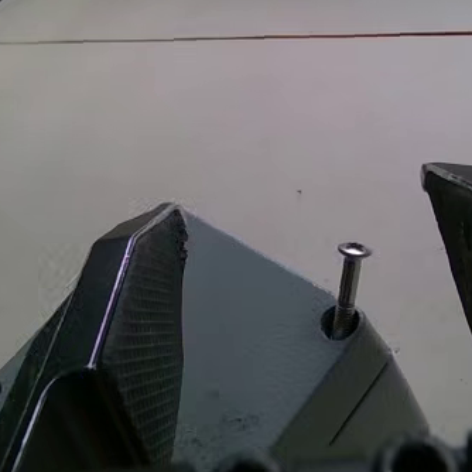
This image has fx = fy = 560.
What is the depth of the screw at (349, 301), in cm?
9.6
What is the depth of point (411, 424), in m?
0.123
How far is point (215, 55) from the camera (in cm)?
31.1
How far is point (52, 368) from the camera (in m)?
0.063
